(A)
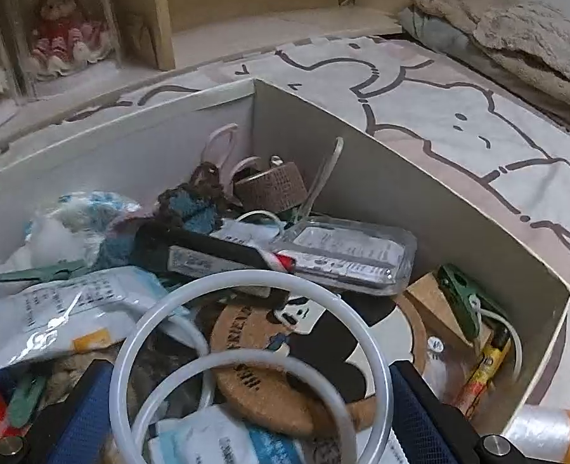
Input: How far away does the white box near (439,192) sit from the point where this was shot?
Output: 20.9 cm or so.
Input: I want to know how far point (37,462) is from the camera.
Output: Its depth is about 5.7 cm.
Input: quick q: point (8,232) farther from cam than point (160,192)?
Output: Nope.
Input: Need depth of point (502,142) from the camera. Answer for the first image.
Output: I'd say 49.5 cm.
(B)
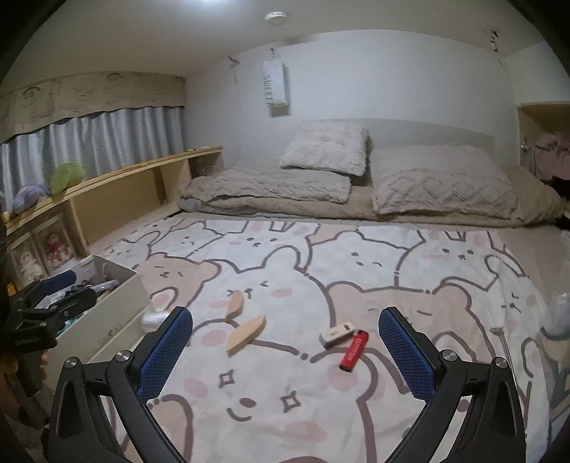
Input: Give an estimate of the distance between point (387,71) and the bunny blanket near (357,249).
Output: My estimate is 100.7 cm.
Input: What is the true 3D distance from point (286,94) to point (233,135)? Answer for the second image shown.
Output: I'd say 45.0 cm.
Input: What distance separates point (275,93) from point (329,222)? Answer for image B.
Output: 79.0 cm
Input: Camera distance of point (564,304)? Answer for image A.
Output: Close to 15.7 cm.
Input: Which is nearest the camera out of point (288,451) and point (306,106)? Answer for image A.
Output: Point (288,451) is nearer the lens.
